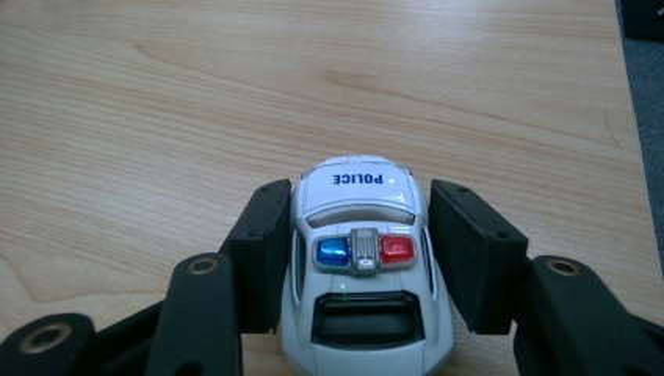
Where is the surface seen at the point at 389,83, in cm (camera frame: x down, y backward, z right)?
(-4.2, -13.7, 2.3)

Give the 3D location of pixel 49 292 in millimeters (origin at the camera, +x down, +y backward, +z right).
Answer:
(34, -109, -91)

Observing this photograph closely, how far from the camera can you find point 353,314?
7.5 cm

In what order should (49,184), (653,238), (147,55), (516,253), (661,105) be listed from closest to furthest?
1. (516,253)
2. (653,238)
3. (49,184)
4. (147,55)
5. (661,105)

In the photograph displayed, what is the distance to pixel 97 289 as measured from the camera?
10.9 cm

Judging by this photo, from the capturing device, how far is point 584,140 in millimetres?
121

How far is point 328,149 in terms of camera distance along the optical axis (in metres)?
0.13

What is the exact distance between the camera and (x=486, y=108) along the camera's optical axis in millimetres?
129

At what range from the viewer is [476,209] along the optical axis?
77 millimetres

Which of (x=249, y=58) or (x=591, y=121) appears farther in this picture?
(x=249, y=58)

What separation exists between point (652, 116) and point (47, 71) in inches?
45.75

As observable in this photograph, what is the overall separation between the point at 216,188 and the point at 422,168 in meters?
0.07

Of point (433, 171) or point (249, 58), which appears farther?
point (249, 58)

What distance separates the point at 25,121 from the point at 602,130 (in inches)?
8.88

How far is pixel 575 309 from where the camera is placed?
54 millimetres

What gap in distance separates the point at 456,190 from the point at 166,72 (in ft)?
0.42

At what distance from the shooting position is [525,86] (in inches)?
5.22
